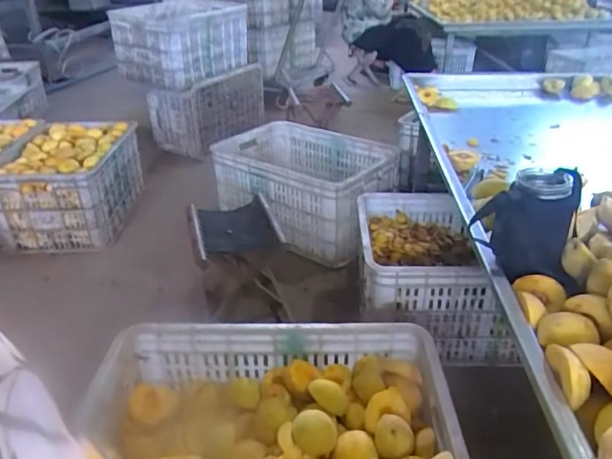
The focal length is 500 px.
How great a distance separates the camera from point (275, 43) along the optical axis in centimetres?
243.3

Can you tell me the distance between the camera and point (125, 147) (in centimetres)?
170.3

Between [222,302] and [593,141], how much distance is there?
1088 millimetres

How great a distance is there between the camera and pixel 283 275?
1.436 meters

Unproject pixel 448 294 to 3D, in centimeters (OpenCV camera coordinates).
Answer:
(30.1, 13.6, 105.4)

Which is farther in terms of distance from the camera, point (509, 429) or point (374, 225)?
point (374, 225)

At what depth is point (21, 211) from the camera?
1.505 m

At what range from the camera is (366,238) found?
1.129 m

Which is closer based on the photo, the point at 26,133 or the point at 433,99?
the point at 433,99

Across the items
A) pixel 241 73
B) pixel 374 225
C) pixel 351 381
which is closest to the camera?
pixel 351 381

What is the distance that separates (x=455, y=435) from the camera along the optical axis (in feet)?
2.204

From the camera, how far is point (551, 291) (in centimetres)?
65.2

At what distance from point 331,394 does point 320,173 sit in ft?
3.620

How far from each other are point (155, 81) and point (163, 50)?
14.8 cm

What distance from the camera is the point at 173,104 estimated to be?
200.7 centimetres

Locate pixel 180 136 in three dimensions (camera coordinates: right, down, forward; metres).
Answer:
(-0.534, -0.394, 2.096)

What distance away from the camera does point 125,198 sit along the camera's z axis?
1725mm

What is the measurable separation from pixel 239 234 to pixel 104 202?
62.8 centimetres

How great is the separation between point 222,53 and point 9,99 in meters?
1.066

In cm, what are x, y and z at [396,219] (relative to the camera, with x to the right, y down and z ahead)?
(23.3, -2.6, 128.0)

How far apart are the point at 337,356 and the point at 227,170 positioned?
2.843 ft

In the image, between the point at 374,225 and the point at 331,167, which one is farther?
the point at 331,167

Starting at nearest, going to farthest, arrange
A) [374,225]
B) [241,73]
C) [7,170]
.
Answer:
[374,225], [7,170], [241,73]
